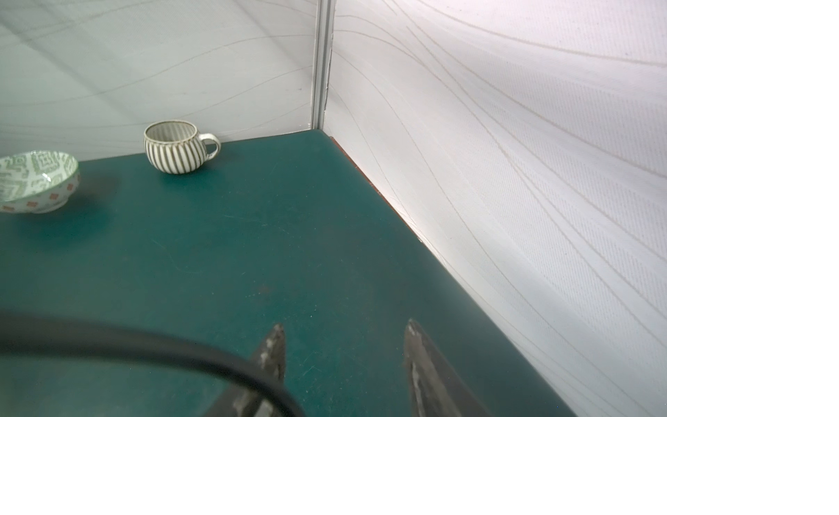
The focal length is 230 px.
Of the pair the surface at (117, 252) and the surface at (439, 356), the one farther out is the surface at (117, 252).
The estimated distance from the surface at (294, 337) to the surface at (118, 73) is 58.0 cm.
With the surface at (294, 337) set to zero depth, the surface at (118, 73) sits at 14.3 cm.
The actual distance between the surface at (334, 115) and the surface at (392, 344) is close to 56.9 cm.
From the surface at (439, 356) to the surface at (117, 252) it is 47.3 cm.
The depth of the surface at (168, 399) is 25.6 cm.
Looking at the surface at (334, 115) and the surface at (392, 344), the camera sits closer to the surface at (392, 344).
